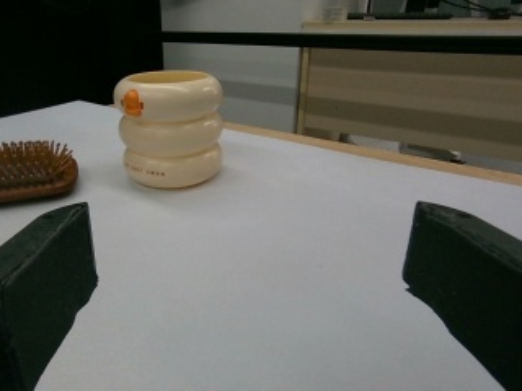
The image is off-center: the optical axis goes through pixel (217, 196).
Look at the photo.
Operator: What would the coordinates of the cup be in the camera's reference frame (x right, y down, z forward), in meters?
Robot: (-0.042, -0.060, 0.319)
